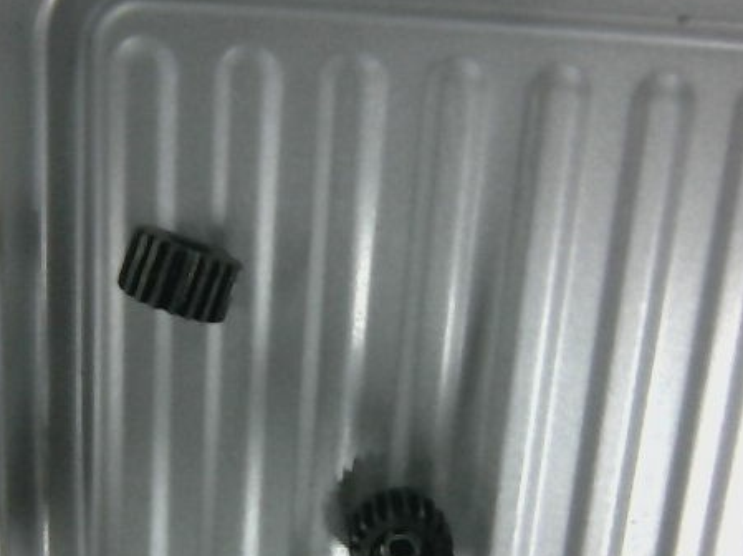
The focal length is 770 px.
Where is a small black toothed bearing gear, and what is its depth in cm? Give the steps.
Pixel: (399, 540)
Edge pixels: (349, 550), (450, 540)
Span in the image = sqrt((450 - 349)^2 + (550 - 540)^2) = 101 px
Real span ≈ 2.1 cm
Distance from the camera = focal length * real span / span in the image = 770 * 2.1 / 101 = 16.0 cm
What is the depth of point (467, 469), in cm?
16.6
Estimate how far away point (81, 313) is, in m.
0.158
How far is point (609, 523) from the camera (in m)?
0.168
